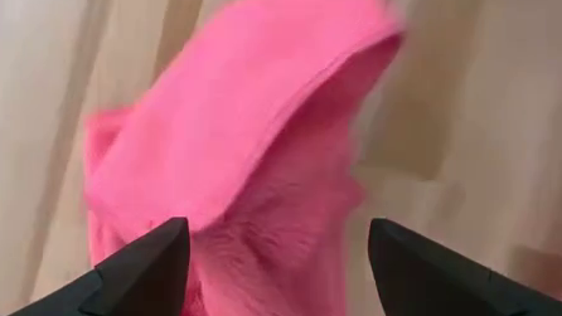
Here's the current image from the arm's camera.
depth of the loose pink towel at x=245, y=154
12.5 centimetres
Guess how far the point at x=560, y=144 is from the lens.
21.0 centimetres
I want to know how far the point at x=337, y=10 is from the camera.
14.5 centimetres
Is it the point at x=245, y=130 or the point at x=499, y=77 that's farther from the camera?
The point at x=499, y=77
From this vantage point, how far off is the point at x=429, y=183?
20.6 centimetres
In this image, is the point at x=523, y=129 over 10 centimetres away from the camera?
Yep
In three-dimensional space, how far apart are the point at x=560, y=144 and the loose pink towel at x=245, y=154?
17.0 centimetres
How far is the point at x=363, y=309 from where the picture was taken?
20.3 centimetres
